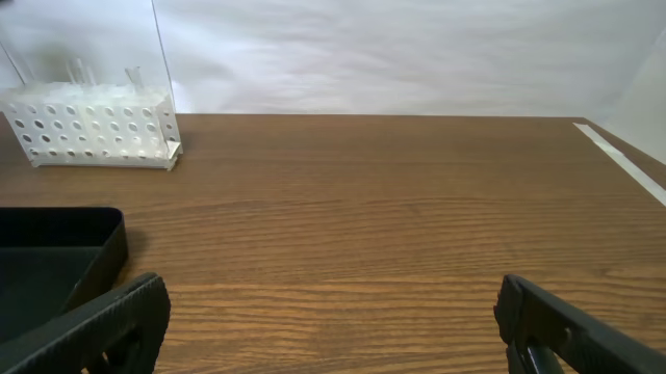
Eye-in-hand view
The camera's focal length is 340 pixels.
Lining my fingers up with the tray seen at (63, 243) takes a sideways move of 10.7 inches left.
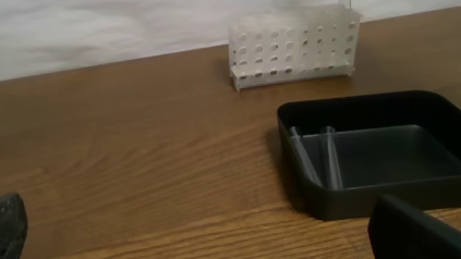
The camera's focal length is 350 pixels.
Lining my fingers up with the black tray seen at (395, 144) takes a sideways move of 8.3 inches right.
